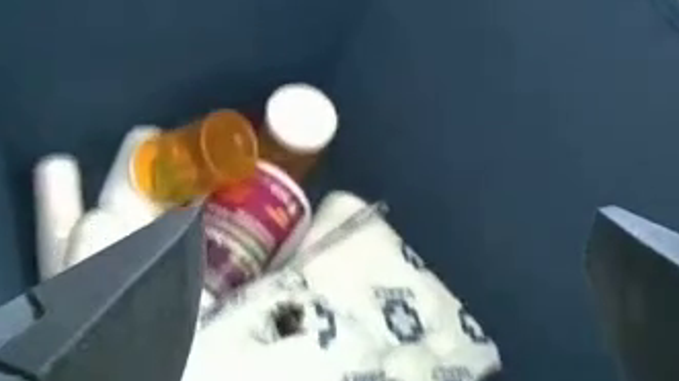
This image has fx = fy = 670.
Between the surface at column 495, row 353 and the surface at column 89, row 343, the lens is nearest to the surface at column 89, row 343.
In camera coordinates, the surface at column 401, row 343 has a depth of 34.0 centimeters.
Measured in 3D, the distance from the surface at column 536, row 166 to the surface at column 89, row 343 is 30.1 centimeters.
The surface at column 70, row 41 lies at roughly 34.2 centimeters from the camera.
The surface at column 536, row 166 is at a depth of 34.1 centimeters.
